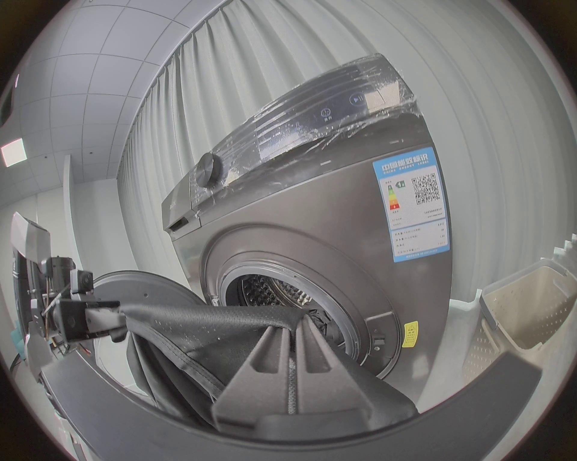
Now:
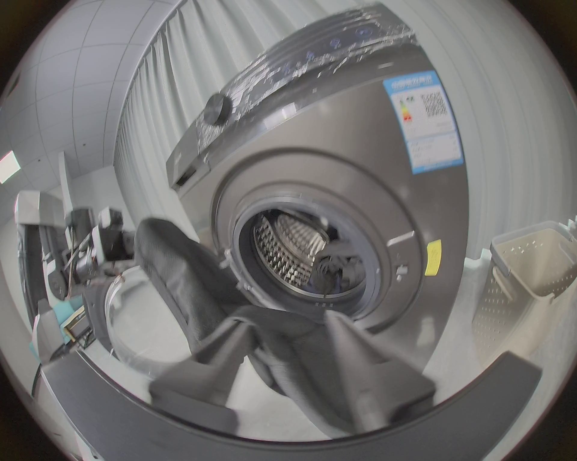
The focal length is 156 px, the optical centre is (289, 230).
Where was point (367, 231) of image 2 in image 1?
[346, 307]
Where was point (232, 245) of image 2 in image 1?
[219, 296]
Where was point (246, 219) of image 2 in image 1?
[233, 278]
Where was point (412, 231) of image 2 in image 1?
[390, 311]
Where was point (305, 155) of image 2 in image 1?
[288, 233]
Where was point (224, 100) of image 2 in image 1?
[215, 162]
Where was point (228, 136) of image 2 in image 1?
[218, 199]
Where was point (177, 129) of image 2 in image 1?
[181, 160]
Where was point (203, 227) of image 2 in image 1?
[192, 274]
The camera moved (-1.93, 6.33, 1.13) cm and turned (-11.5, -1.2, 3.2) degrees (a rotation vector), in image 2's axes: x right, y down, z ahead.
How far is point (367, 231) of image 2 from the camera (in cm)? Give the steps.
Same point in image 1: (346, 307)
Lens distortion: too large to triangulate
Estimated depth ≈ 21.1 cm
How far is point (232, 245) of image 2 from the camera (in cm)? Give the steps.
Same point in image 1: (219, 296)
Lens distortion: too large to triangulate
Estimated depth ≈ 37.5 cm
